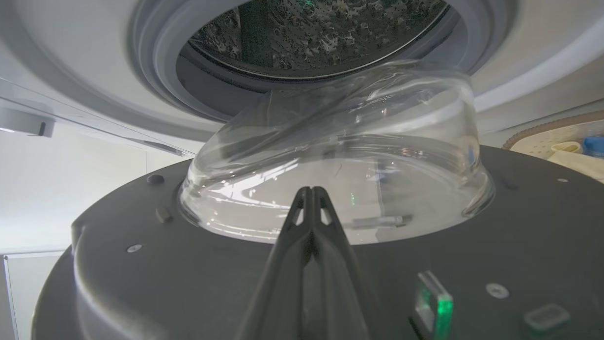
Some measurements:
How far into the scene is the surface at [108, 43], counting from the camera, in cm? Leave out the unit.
18.8
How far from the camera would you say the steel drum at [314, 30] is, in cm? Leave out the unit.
46.9
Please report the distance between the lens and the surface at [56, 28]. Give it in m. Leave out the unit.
0.168
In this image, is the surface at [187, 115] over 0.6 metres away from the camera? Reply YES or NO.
NO
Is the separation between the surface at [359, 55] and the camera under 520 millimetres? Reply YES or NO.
YES
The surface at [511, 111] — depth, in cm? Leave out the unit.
29.1
